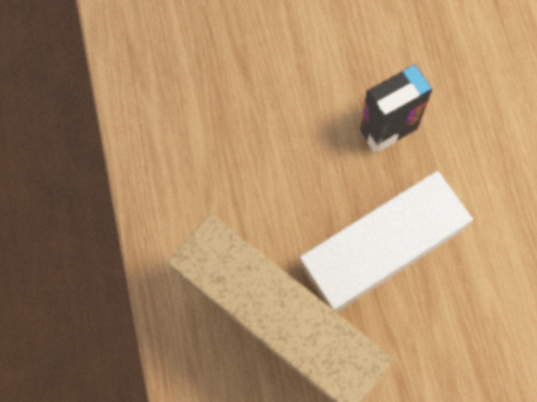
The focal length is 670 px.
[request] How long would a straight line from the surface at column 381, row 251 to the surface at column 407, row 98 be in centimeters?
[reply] roughly 9cm
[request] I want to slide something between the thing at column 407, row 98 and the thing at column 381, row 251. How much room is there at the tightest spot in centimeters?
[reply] roughly 3cm
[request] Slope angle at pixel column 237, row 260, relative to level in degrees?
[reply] roughly 0 deg
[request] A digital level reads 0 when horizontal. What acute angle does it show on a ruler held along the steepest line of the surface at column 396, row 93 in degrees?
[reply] roughly 0 deg
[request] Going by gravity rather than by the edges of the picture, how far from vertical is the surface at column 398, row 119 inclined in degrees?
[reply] roughly 0 deg
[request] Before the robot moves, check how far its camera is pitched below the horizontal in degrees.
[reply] roughly 73 deg
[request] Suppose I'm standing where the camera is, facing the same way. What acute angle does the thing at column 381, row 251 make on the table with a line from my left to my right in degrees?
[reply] roughly 32 deg
